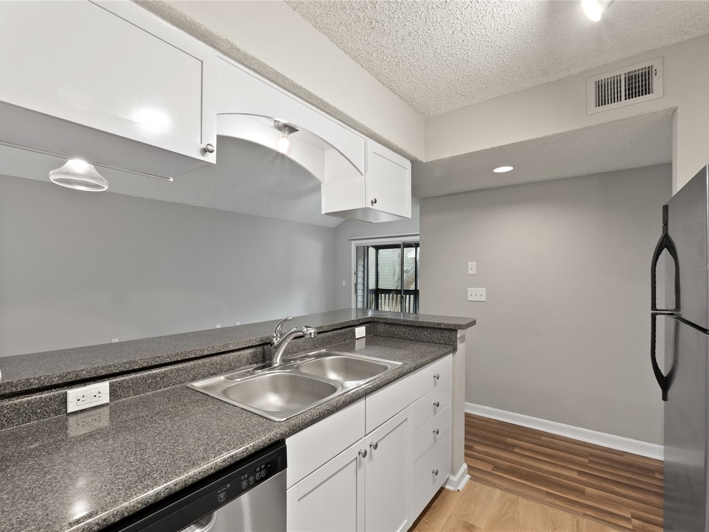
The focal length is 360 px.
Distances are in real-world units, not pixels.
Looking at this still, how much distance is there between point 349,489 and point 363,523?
0.68 ft

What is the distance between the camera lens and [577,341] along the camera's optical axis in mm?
2875

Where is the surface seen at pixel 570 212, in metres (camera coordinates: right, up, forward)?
(1.72, 0.42, 2.91)

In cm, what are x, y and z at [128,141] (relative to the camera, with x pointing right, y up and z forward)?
(-66, 36, 103)

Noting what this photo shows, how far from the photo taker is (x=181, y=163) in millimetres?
1233

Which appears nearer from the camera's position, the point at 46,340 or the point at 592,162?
the point at 592,162

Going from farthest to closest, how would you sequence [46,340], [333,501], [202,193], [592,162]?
[202,193] > [46,340] > [592,162] > [333,501]

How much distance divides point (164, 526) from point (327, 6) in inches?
72.0

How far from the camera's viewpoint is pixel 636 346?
2653mm

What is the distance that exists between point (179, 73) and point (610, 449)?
3499 millimetres

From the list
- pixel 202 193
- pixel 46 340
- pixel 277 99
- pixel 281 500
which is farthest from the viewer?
pixel 202 193

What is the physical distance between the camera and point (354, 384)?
143 centimetres

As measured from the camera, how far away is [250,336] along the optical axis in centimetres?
173

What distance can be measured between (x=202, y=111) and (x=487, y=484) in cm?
252

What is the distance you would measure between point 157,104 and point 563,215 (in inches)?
116

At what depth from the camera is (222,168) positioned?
177 inches

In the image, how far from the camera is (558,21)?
159cm

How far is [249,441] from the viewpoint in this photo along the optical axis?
97cm

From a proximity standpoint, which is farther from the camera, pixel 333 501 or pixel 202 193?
pixel 202 193

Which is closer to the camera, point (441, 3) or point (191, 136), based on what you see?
point (191, 136)

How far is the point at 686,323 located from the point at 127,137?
1849 mm

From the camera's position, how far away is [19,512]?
0.67 meters

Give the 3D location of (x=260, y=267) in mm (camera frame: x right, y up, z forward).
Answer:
(-1629, -21, 6187)
